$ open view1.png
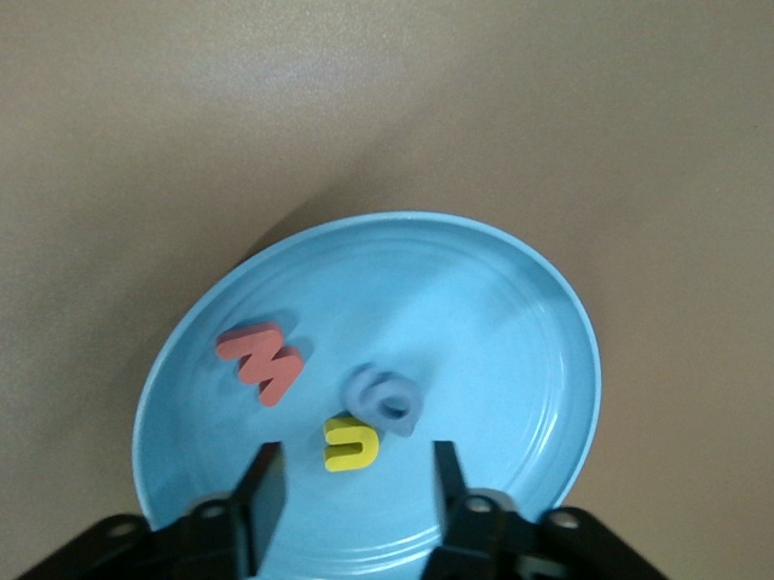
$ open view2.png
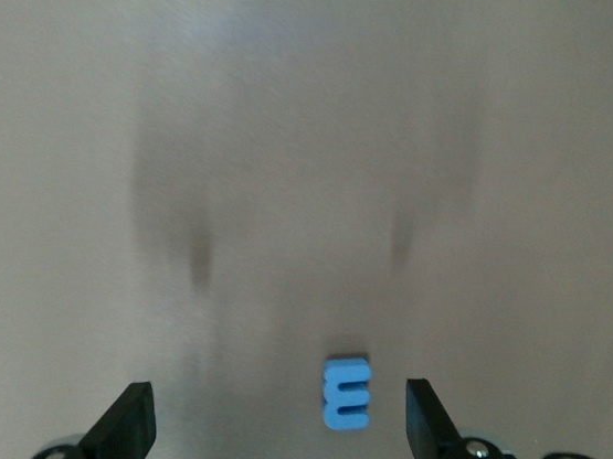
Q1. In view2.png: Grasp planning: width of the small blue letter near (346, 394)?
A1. ~24mm

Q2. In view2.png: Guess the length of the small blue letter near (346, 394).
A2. ~37mm

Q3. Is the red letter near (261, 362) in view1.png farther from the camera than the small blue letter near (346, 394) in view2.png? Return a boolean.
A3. False

